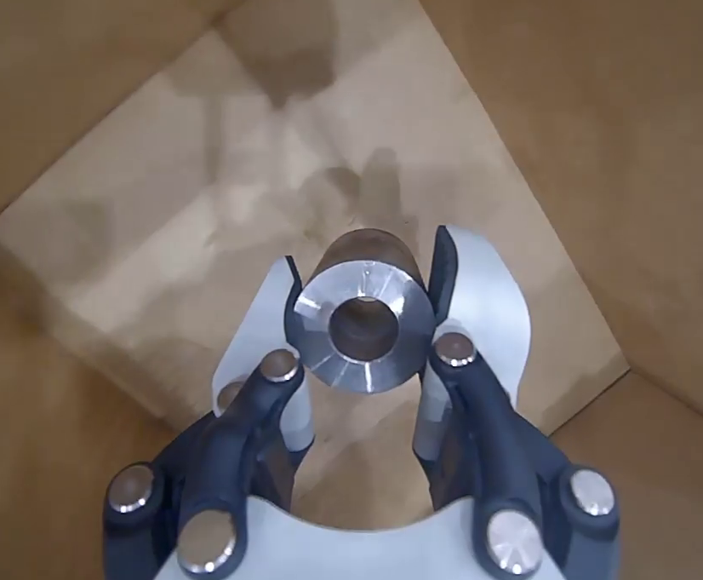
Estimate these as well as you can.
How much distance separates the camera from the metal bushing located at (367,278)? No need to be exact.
Its depth is about 10 centimeters.

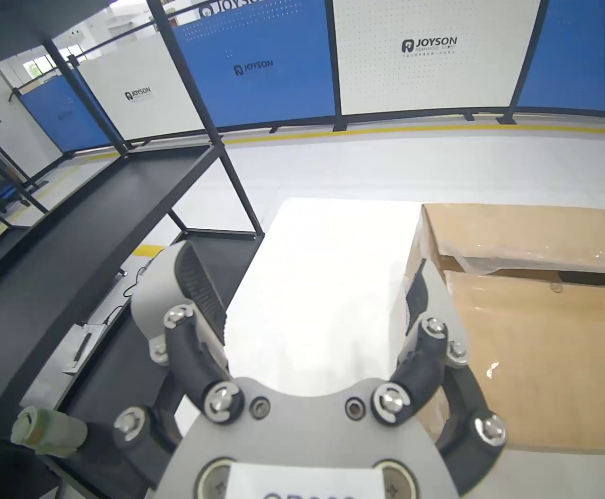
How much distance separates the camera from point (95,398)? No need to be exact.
Its depth is about 56 centimeters.

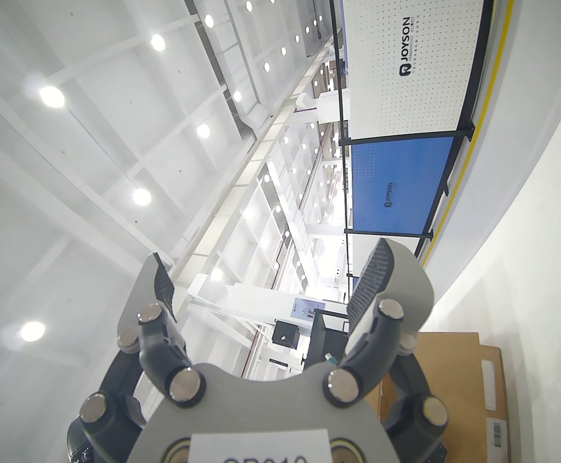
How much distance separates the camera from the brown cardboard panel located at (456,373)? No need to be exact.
Its depth is about 31 centimeters.

